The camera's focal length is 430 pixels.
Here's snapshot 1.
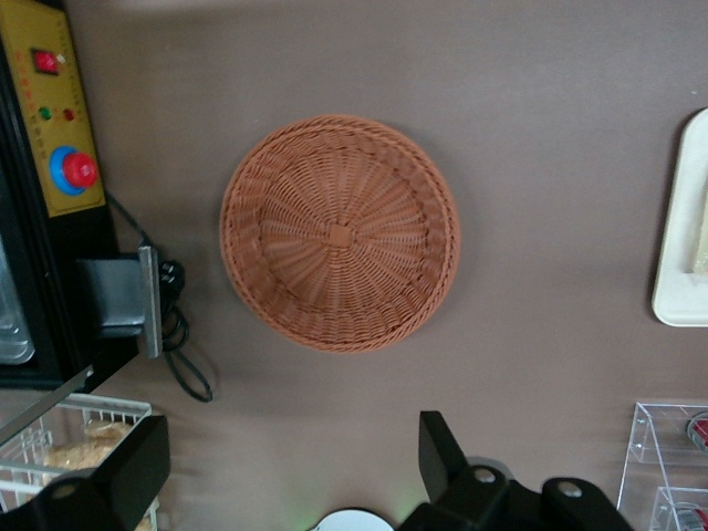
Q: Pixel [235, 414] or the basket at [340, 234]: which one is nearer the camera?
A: I'd say the basket at [340, 234].
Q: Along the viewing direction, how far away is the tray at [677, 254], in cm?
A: Roughly 52cm.
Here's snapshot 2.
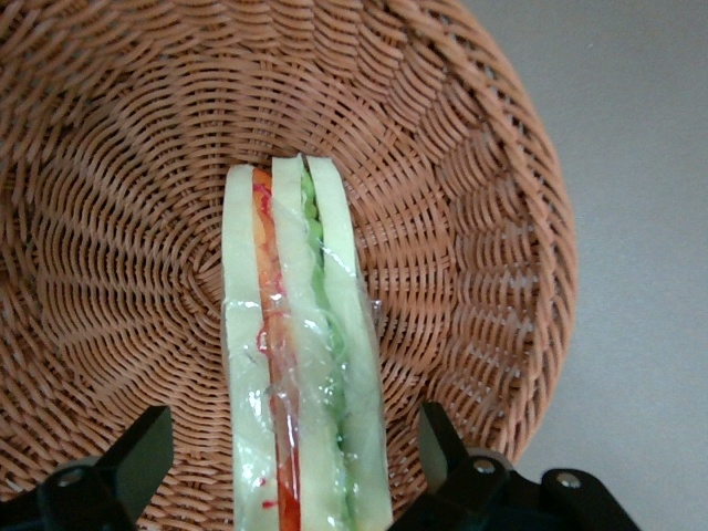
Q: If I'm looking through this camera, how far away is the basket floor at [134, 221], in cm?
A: 21cm.
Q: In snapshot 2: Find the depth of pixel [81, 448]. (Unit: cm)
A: Its depth is about 22cm.
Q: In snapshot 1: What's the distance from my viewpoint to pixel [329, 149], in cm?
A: Pixel [329, 149] sits about 52cm away.
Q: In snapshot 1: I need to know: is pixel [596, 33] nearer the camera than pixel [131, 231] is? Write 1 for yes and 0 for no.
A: 1
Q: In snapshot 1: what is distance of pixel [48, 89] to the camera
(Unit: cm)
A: Estimated at 49cm.
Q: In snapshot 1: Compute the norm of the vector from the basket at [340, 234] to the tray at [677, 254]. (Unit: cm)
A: roughly 42cm
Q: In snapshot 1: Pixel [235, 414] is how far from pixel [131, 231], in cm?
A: Roughly 32cm in a straight line.
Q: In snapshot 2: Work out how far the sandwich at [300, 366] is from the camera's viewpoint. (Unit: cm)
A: It's 14cm away.
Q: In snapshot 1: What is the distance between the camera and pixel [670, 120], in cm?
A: 48cm from the camera.
